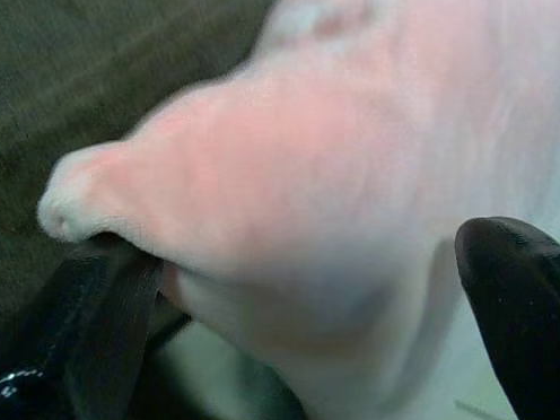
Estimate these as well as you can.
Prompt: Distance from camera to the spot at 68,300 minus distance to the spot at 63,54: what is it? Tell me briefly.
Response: About -6.7 centimetres.

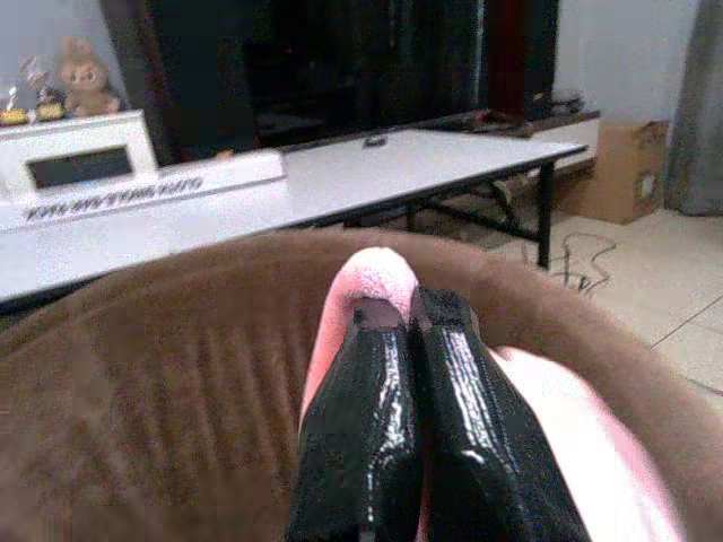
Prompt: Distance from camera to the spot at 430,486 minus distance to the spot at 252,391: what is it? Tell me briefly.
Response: About -48.4 centimetres.

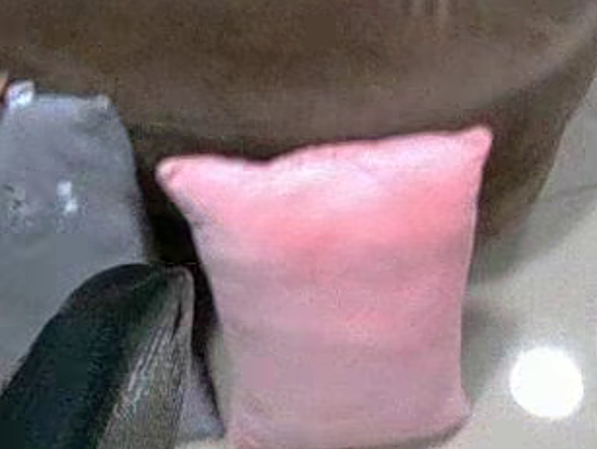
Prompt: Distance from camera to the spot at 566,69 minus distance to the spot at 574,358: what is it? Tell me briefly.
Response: About -14.7 centimetres.

